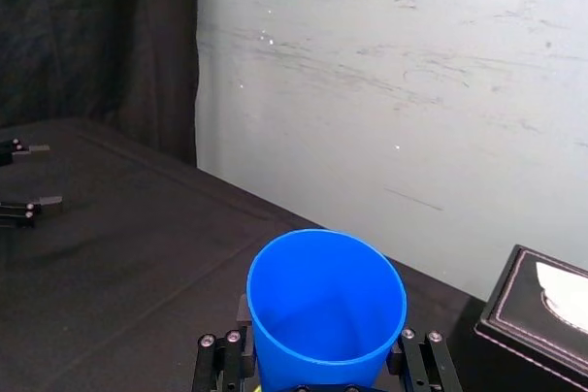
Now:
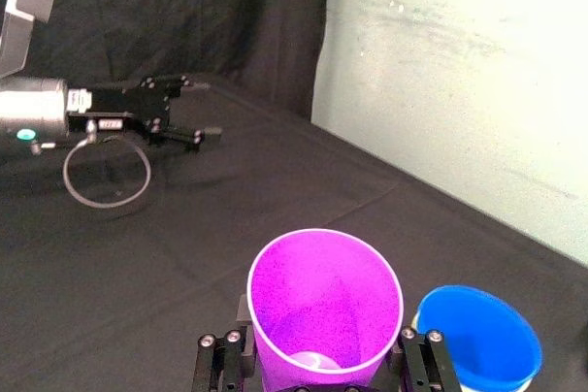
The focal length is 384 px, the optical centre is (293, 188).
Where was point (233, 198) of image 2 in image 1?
[91, 266]
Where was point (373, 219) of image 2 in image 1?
[246, 268]
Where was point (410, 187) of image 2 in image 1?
[286, 225]
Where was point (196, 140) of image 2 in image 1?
[28, 214]
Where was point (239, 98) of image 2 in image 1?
[110, 143]
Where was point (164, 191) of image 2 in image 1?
[5, 271]
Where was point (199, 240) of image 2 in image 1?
[43, 327]
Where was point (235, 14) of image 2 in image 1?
[100, 53]
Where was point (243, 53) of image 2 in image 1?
[116, 93]
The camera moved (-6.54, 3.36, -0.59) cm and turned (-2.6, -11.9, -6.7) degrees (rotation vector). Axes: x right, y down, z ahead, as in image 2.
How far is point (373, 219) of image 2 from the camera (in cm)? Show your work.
Match in image 1: (246, 268)
Lens distortion: small
Without the rotation = (246, 268) rotated by (2.6, 11.9, 6.7) degrees = (318, 248)
Shift in x = 318 − 373 = -55 px
Pixels from centre = 318 − 293 = 25 px
Depth = (focal length × move right − pixels from centre × move ahead) / shift = (384 × (-6.54) − 25 × (-0.59)) / (-55) = (-2511.36 − (-14.75)) / (-55) = -2496.61 / (-55) = 45.4 cm
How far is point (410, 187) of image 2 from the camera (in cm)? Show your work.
Match in image 1: (286, 225)
Lens distortion: small
Without the rotation = (286, 225) rotated by (2.6, 11.9, 6.7) degrees = (363, 212)
Shift in x = 363 − 410 = -47 px
Pixels from centre = 363 − 293 = 70 px
Depth = (focal length × move right − pixels from centre × move ahead) / shift = (384 × (-6.54) − 70 × (-0.59)) / (-47) = (-2511.36 − (-41.3)) / (-47) = -2470.06 / (-47) = 52.6 cm
